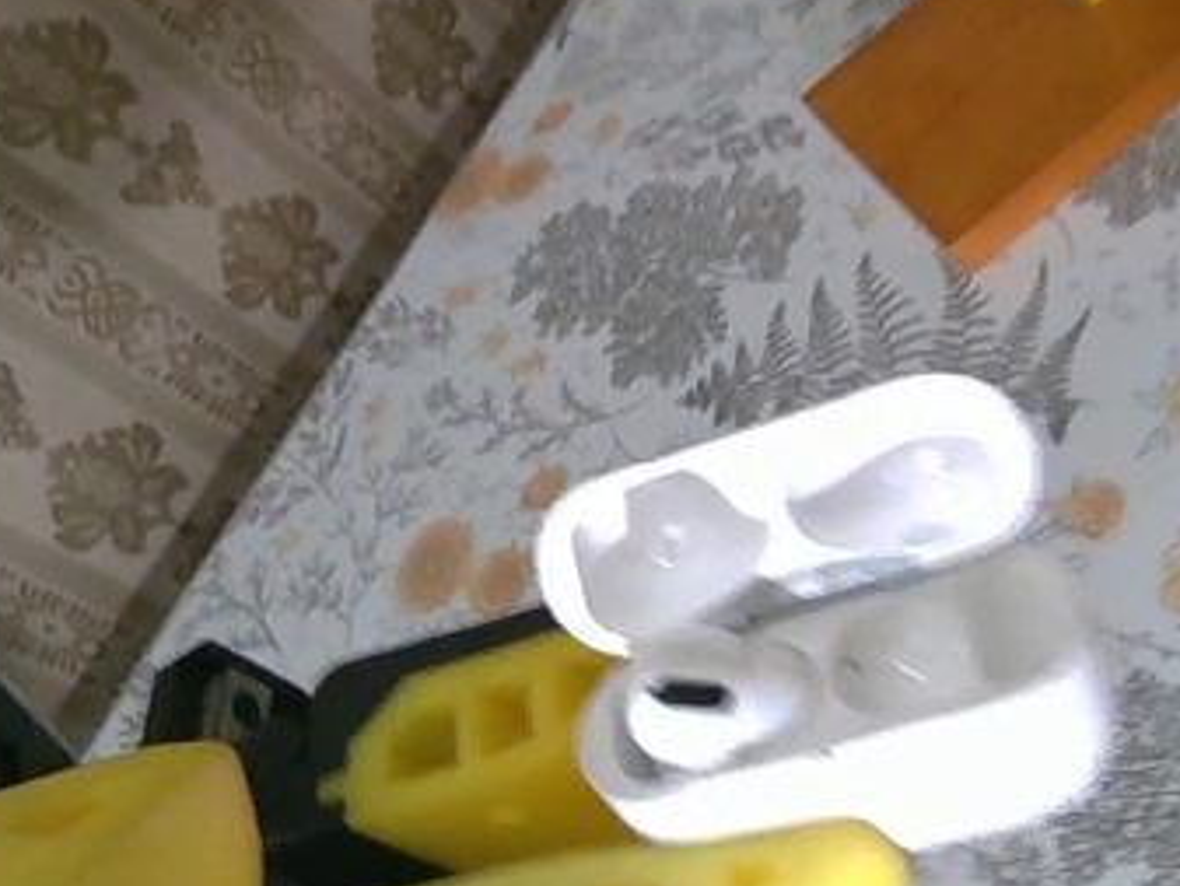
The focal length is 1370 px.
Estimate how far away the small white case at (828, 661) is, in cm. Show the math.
Physical span ≈ 4.7 cm
Endpoints: (753, 430), (883, 830)
Span in the image = sqrt((883 - 753)^2 + (830 - 430)^2) = 421 px
Distance from the camera = focal length * physical span / span in the image = 1370 * 4.7 / 421 = 15.3 cm
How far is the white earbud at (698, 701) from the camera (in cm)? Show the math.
Physical span ≈ 1.8 cm
Endpoints: (633, 688), (798, 721)
Span in the image = sqrt((798 - 633)^2 + (721 - 688)^2) = 168 px
Distance from the camera = focal length * physical span / span in the image = 1370 * 1.8 / 168 = 14.7 cm
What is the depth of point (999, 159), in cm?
47.5
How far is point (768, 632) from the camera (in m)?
0.156
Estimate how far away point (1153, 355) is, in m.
0.418
